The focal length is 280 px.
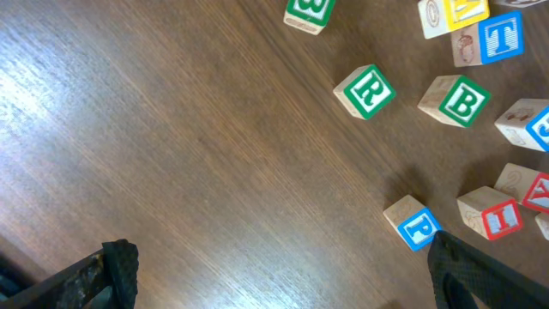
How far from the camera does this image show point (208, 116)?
0.239m

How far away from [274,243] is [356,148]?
0.118 m

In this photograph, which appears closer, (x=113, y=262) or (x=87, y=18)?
(x=113, y=262)

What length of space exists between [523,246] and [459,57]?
201 mm

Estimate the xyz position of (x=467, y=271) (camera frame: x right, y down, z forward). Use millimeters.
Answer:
(52, 31, 74)

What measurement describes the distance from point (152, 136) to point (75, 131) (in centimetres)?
6.7

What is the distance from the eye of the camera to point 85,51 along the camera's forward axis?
22.5cm

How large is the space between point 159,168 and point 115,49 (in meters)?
0.104

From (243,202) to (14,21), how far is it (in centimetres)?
23.5

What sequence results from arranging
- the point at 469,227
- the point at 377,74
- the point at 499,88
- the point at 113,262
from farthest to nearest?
the point at 469,227 → the point at 499,88 → the point at 377,74 → the point at 113,262

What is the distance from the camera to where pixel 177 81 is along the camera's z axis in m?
0.232

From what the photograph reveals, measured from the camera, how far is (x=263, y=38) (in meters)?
0.225

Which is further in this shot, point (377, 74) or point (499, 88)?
point (499, 88)

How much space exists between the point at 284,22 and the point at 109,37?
5.57 inches

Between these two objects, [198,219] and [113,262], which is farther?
[198,219]

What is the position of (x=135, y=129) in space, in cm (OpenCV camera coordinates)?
(-12.1, -2.2, 24.0)

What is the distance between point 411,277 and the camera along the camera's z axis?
279mm

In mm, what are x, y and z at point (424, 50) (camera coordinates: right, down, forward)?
(124, -87, 229)

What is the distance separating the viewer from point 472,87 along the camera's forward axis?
0.206 meters

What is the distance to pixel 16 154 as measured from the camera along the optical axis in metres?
0.244

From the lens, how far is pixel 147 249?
268 mm

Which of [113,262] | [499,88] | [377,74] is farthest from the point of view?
[499,88]

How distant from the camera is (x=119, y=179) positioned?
251 millimetres
